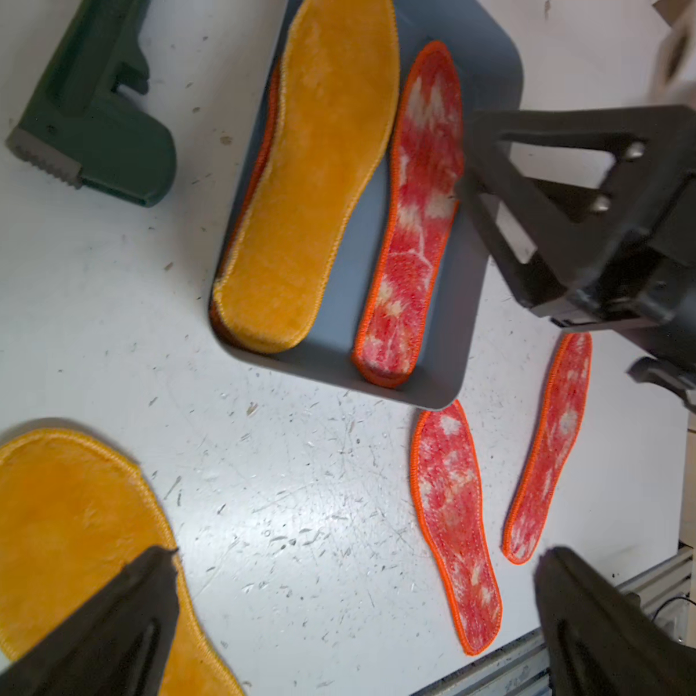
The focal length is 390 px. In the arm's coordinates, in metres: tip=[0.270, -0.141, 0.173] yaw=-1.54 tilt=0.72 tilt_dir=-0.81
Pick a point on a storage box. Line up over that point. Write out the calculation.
Storage box: at (498, 72)
Going straight down, the gripper lands at: (209, 434)
Error right in the picture ≈ 0.214 m
Error up in the picture ≈ 0.255 m
Picture right, in the arm's axes = (cos(yaw), sin(yaw)) = (cos(-1.54), sin(-1.54)) = (0.031, -1.000)
Picture up, in the arm's axes = (-sin(yaw), cos(yaw)) = (1.000, 0.031)
Move = error right × picture right + error up × picture up = 0.214 × (0.031, -1.000) + 0.255 × (1.000, 0.031) = (0.262, -0.206) m
New position = tip + move = (0.270, -0.141) + (0.262, -0.206) = (0.532, -0.347) m
Distance to move = √(0.262² + (-0.206)²) = 0.333 m
Lined up before moving (within 0.02 m)? 0.333 ≥ 0.02, so no
